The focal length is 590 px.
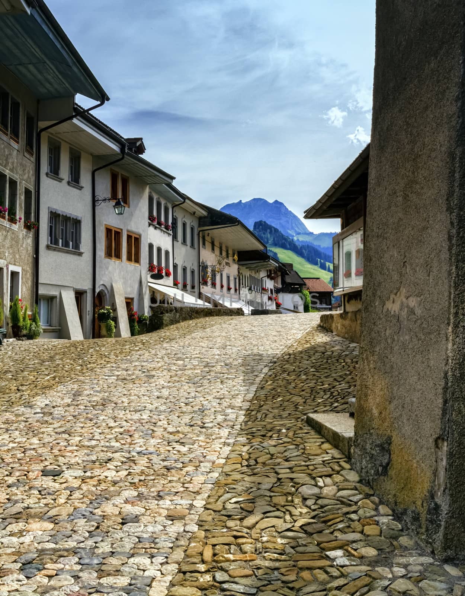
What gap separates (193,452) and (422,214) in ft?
12.1

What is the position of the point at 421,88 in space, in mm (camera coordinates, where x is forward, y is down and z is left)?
(4047, -1439, -1303)

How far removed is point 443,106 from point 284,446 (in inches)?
148

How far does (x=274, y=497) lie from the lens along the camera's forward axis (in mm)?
4867

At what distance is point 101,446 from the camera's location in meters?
6.60

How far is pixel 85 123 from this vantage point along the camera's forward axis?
864 inches

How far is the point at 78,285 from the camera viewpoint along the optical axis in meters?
23.4

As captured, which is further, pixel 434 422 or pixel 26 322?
pixel 26 322

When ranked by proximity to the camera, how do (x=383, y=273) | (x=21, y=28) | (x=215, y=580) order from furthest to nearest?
1. (x=21, y=28)
2. (x=383, y=273)
3. (x=215, y=580)

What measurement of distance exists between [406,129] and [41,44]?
622 inches

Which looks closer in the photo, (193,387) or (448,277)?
(448,277)

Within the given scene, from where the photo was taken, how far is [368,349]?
499 cm

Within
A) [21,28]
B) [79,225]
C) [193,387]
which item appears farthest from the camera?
[79,225]

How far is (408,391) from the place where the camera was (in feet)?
13.4

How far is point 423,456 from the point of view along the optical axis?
12.5 ft

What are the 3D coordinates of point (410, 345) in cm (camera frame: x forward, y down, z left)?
(411, 33, -124)

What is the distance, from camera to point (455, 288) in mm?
3500

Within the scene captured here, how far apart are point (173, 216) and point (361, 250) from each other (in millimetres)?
24443

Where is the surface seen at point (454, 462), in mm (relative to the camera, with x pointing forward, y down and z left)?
(3461, 965, -1310)

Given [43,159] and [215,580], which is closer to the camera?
[215,580]

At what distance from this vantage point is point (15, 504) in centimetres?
481

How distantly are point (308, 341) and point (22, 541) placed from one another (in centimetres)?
1080

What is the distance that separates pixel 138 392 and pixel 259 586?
6.49 metres
